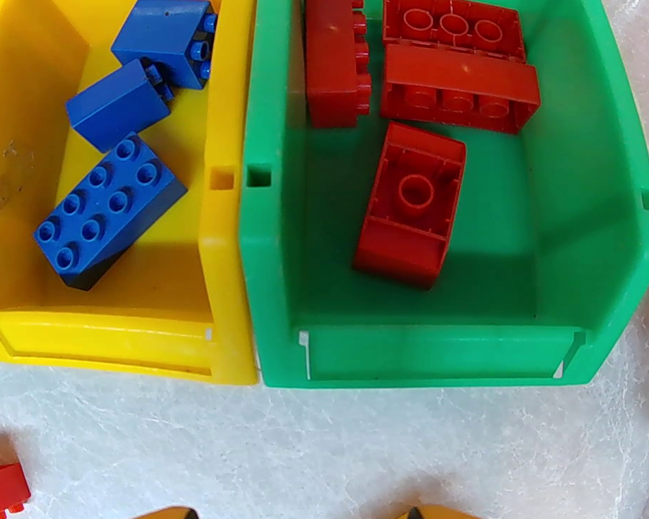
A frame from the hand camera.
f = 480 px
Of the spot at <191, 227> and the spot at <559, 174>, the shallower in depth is the spot at <559, 174>.
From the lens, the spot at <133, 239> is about 0.191 metres away.
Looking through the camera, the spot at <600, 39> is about 0.124 metres away.
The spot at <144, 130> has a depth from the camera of 0.204 metres.
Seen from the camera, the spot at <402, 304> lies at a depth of 0.187 metres.
